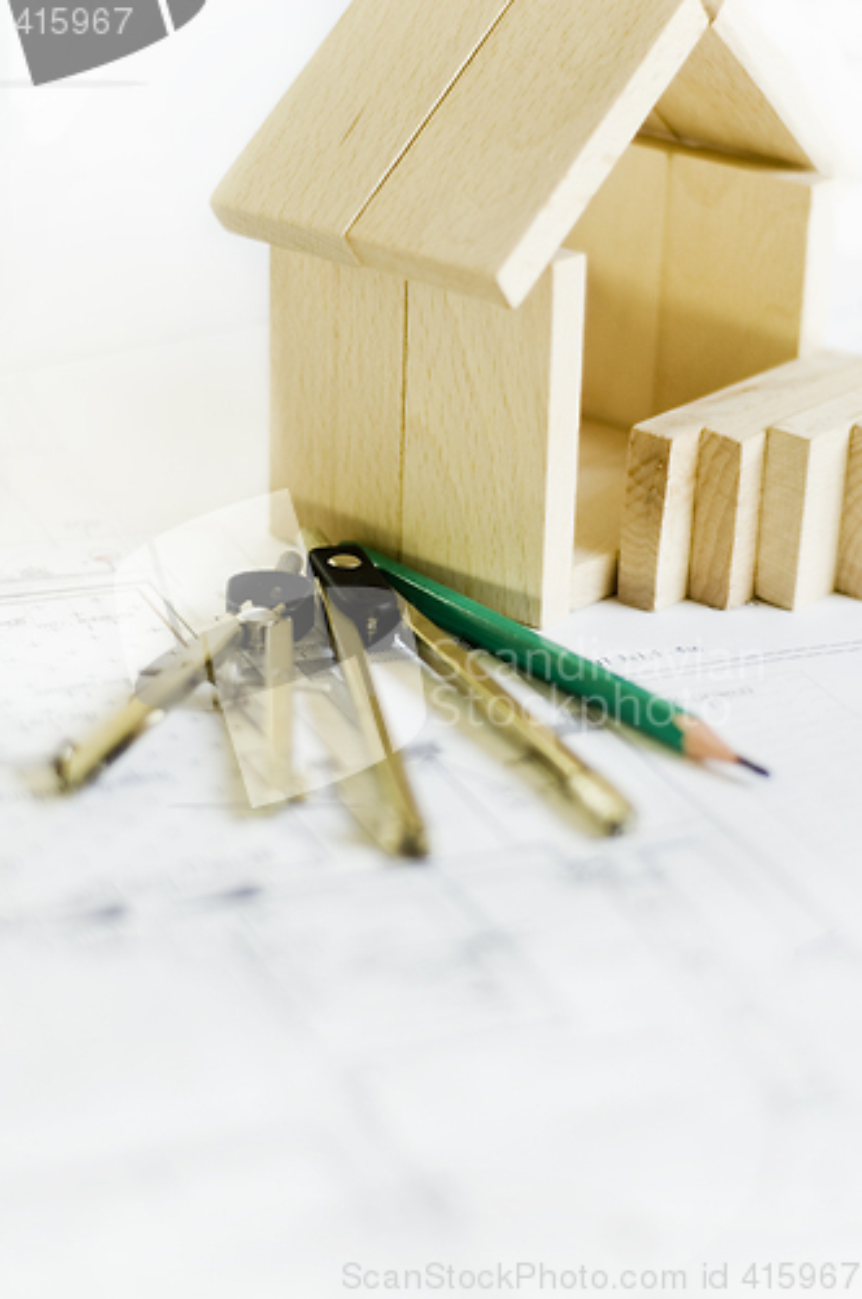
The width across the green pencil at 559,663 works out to 0.7 centimetres.
